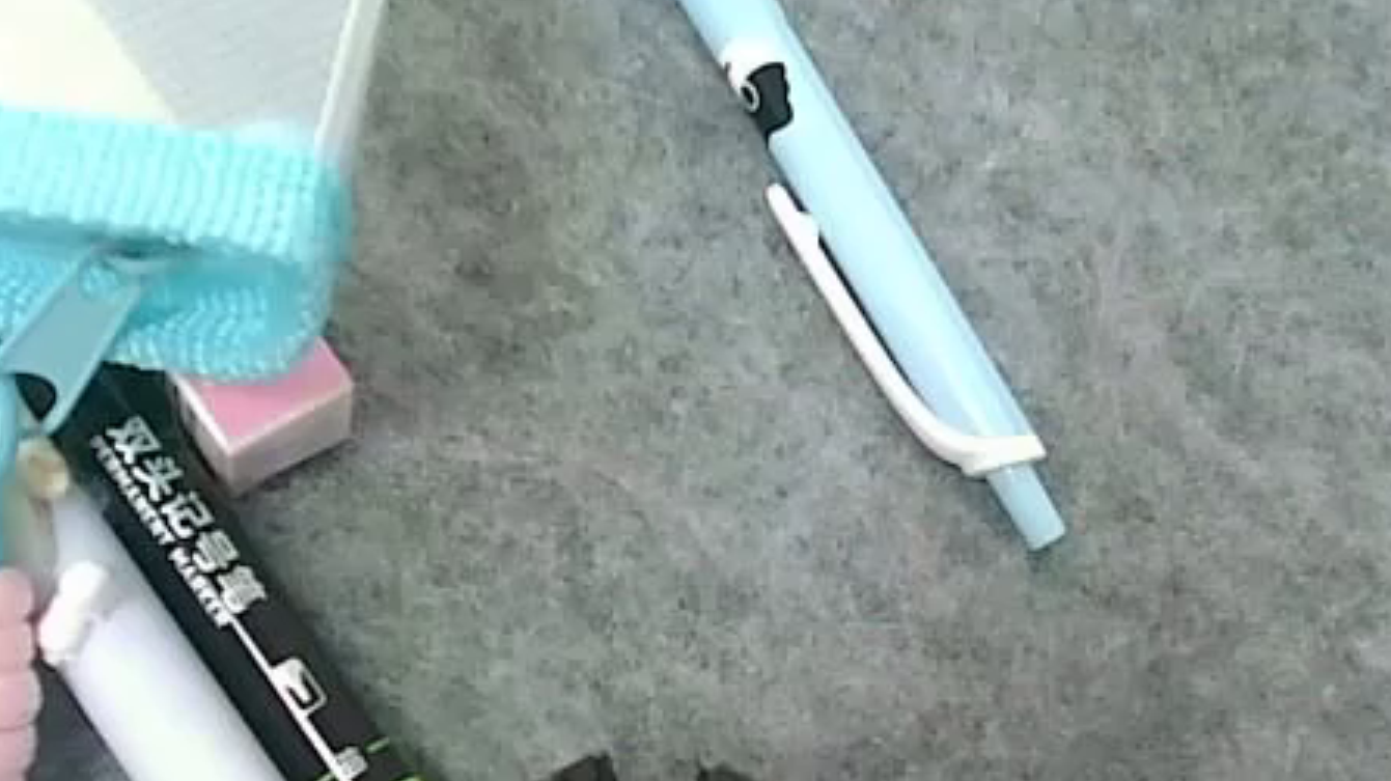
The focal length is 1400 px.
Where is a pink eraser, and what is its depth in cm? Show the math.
Pixel: (253, 430)
Edge pixels: (193, 441), (349, 397)
Apparent span = sqrt((349 - 193)**2 + (441 - 397)**2) = 162 px
Real span ~ 1.8 cm
Depth = focal length * real span / apparent span = 1400 * 1.8 / 162 = 15.6 cm
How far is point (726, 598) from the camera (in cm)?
17.6
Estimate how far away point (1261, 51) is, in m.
0.226
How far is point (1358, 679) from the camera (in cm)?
19.5
